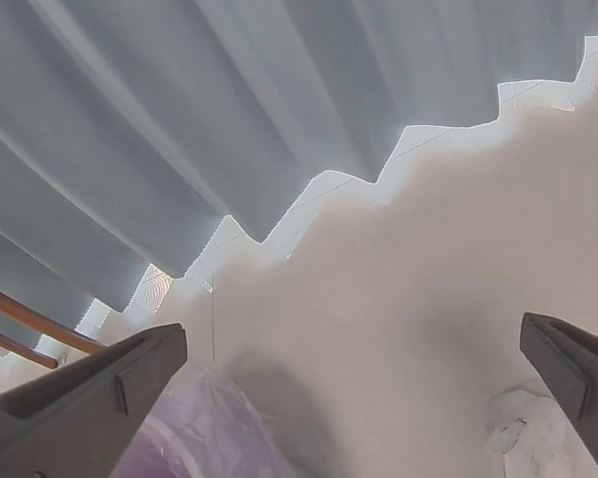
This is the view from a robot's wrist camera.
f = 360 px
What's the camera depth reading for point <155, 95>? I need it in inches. 17.1 in
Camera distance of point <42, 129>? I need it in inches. 18.2 in
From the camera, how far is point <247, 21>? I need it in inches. 16.6 in
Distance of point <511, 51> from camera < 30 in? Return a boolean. true
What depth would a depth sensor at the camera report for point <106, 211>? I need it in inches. 22.5 in
